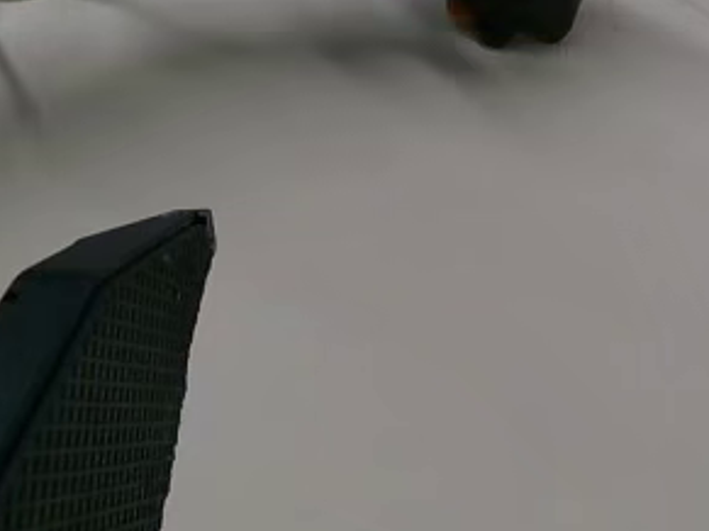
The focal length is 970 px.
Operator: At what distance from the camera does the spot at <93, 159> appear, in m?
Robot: 0.352
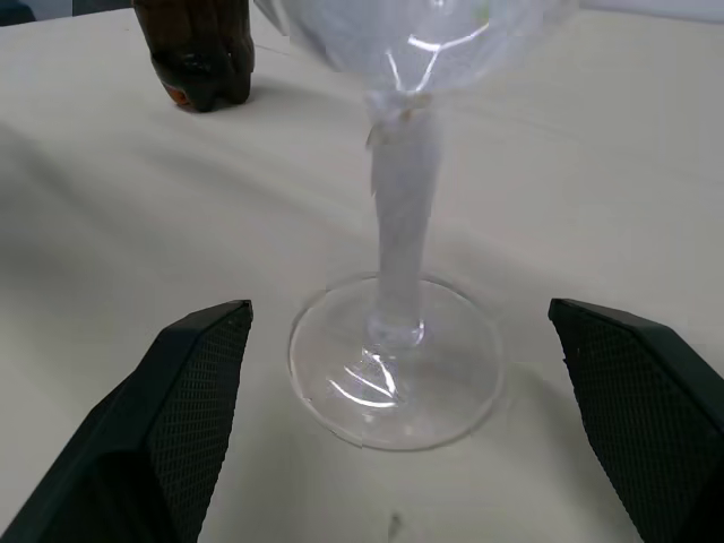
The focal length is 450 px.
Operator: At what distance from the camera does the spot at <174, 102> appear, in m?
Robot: 0.338
